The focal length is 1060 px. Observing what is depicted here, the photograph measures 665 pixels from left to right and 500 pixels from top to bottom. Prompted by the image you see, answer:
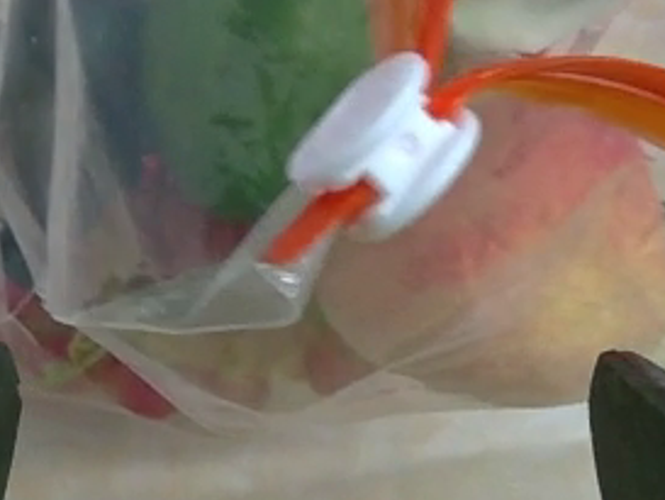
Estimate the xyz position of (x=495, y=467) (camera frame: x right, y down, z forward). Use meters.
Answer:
(0.049, 0.066, 0.323)

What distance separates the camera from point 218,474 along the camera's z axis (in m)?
0.302

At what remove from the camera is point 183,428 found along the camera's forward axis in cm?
30.5

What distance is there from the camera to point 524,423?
0.330m

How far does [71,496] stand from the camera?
11.44 inches

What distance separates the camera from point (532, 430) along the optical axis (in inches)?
12.98

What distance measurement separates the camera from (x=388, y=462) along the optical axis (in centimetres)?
31.6

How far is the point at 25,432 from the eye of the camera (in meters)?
0.294

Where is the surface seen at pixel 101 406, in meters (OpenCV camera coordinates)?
(-0.066, 0.045, 0.300)

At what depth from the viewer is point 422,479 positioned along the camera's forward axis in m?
0.316

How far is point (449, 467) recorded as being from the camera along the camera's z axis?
319mm
